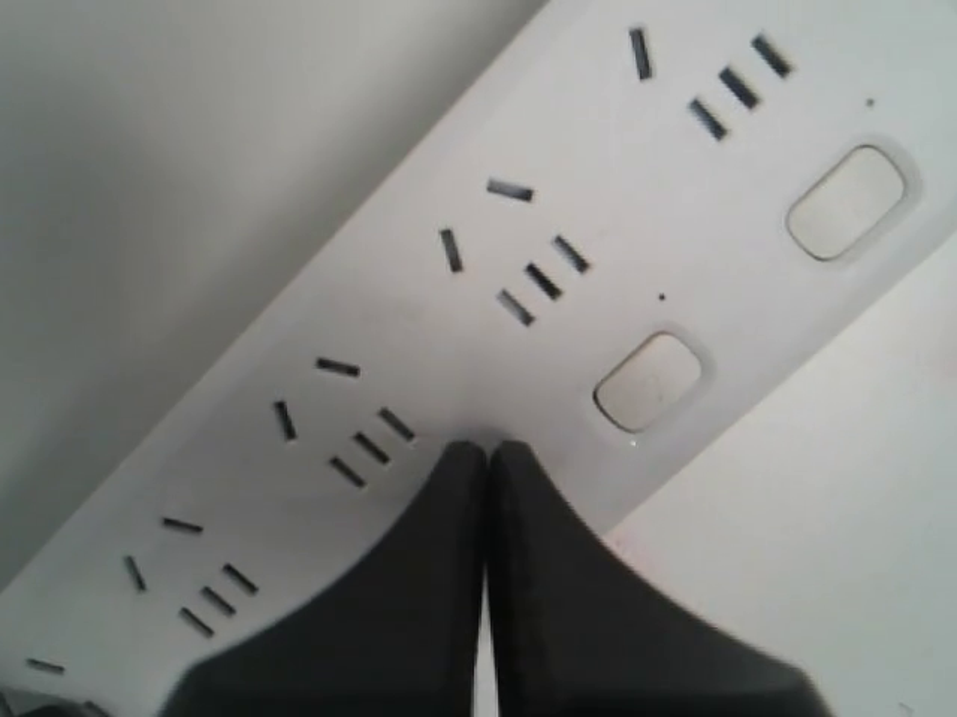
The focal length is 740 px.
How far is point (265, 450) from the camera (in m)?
0.125
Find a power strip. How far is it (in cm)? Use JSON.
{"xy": [600, 205], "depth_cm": 11.5}
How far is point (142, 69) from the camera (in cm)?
13.7
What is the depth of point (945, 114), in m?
0.110
